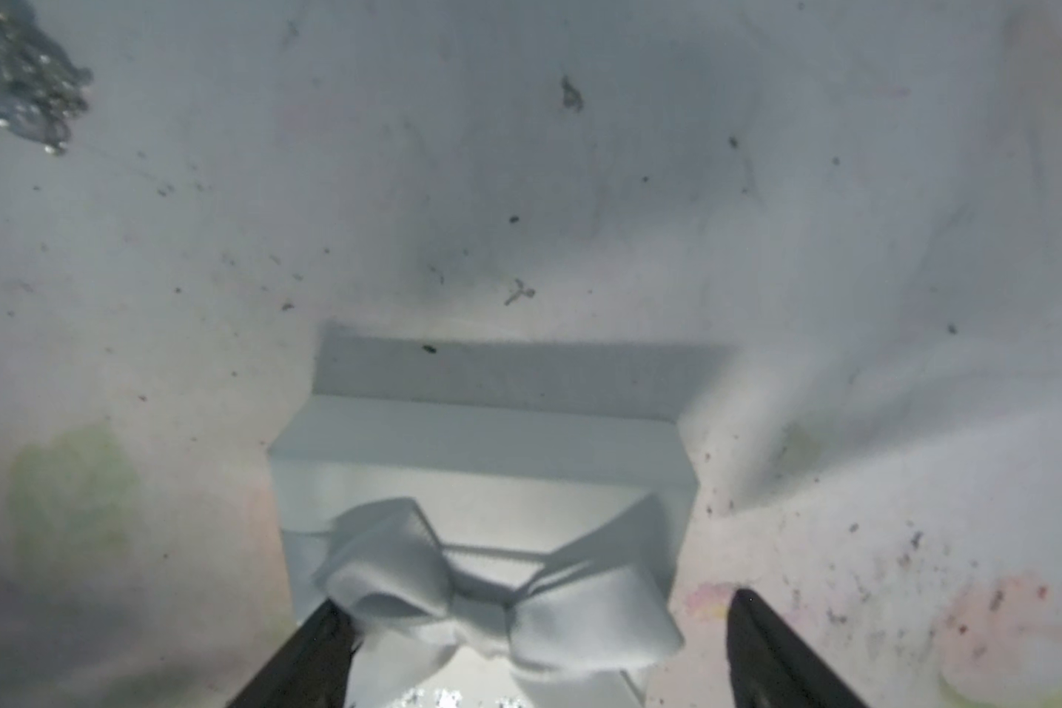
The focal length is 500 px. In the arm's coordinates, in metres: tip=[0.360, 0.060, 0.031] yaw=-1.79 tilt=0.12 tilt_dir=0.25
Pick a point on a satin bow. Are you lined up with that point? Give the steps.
Satin bow: at (494, 598)
Where the gripper would land: (531, 614)
Gap right in the picture: about -0.007 m
Gap up in the picture: about 0.007 m
Picture right, in the arm's axes = (cos(yaw), sin(yaw)) = (cos(-1.79), sin(-1.79)) = (-0.217, -0.976)
Picture up, in the arm's axes = (-sin(yaw), cos(yaw)) = (0.976, -0.217)
Move = gap right * picture right + gap up * picture up = -0.007 * (-0.217, -0.976) + 0.007 * (0.976, -0.217) = (0.008, 0.005) m
Goal = tip + move = (0.360, 0.060) + (0.008, 0.005) = (0.368, 0.065) m
Length of the move = sqrt(0.008^2 + 0.005^2) = 0.009 m
Lined up (within 0.02 m)? 0.009 < 0.02, so yes
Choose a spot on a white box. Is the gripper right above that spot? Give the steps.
White box: at (488, 469)
Where the gripper would land: (531, 614)
Gap right in the picture: about -0.008 m
Gap up in the picture: about 0.030 m
Picture right, in the arm's axes = (cos(yaw), sin(yaw)) = (cos(-1.79), sin(-1.79)) = (-0.217, -0.976)
Picture up, in the arm's axes = (-sin(yaw), cos(yaw)) = (0.976, -0.217)
Move = gap right * picture right + gap up * picture up = -0.008 * (-0.217, -0.976) + 0.030 * (0.976, -0.217) = (0.031, 0.001) m
Goal = tip + move = (0.360, 0.060) + (0.031, 0.001) = (0.391, 0.061) m
Length of the move = sqrt(0.031^2 + 0.001^2) = 0.031 m
Lined up (within 0.02 m)? 0.031 >= 0.02, so no
